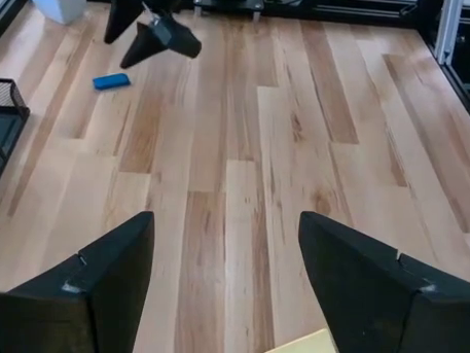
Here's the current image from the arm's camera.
If air were blown at the small blue eraser @ (113, 80) from the photo's middle outward, which way would the small blue eraser @ (113, 80) be pushed, right or left? Format: JSON

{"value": "left"}

Measuring sideways from the small blue eraser @ (113, 80), which edge of the frame, left or right, could a ruler reach only in the longest distance? Format: JSON

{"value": "right"}

